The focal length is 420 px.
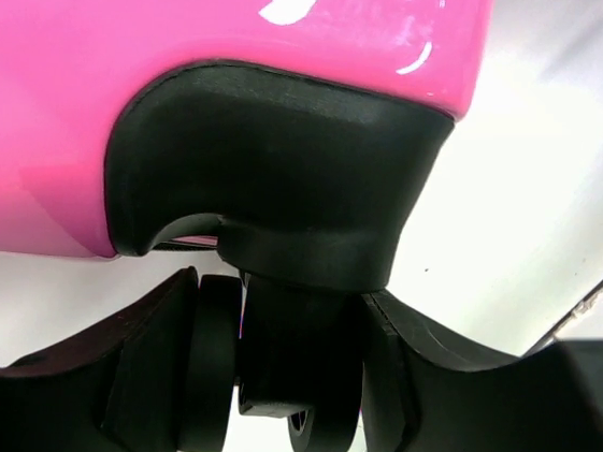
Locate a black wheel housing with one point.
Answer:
(276,172)

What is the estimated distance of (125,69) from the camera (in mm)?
79

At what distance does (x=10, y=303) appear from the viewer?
0.927ft

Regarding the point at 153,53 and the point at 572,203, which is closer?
the point at 153,53

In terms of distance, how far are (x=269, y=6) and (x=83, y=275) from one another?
0.27m

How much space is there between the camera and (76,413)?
2.53 inches

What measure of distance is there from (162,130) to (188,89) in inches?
0.40

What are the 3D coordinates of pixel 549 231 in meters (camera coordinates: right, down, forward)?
(0.197, 0.004, 0.336)

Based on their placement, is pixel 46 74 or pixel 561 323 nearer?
pixel 46 74

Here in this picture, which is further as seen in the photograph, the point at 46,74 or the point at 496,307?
the point at 496,307

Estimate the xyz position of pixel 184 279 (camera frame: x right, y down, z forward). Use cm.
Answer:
(-3.7, 1.7, 13.3)

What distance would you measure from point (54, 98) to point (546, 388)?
90 mm

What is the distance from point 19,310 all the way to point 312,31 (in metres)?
0.30

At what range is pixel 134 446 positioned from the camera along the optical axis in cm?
8.7

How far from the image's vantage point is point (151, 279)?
0.966 ft

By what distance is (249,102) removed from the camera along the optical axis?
84 mm

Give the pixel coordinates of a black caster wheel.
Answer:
[314,397]

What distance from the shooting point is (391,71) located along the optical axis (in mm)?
83

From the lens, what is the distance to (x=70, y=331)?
292mm
